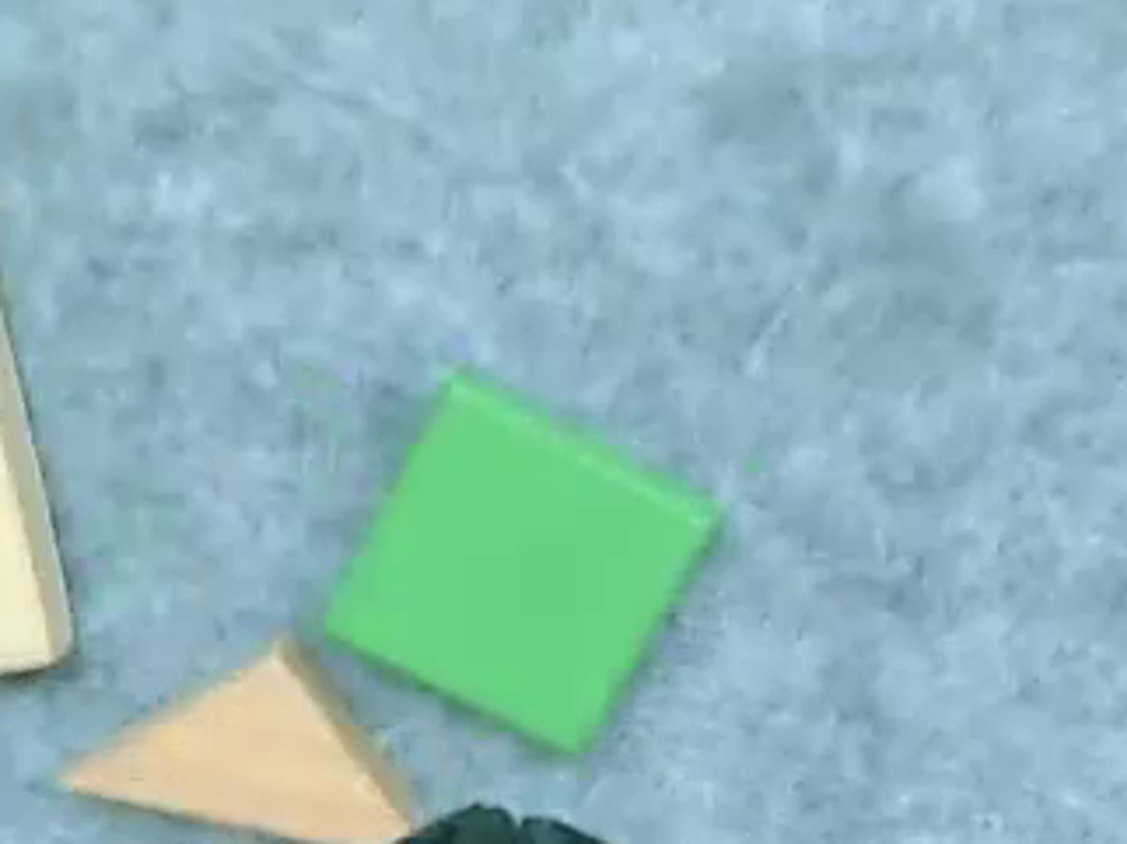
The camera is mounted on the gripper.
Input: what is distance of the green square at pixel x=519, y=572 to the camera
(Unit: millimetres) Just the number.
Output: 183
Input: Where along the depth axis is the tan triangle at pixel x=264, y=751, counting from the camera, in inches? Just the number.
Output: 7.5
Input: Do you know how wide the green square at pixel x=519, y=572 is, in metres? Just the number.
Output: 0.034
